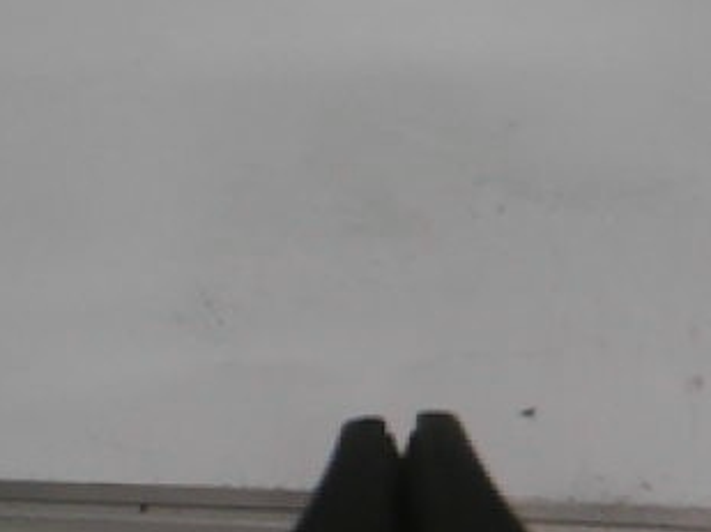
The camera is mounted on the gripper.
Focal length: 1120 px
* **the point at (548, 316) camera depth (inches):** 7.0
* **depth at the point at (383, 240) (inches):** 7.3
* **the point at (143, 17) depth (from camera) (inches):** 8.0
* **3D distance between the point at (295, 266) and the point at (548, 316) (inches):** 1.6
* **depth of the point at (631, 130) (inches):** 7.3
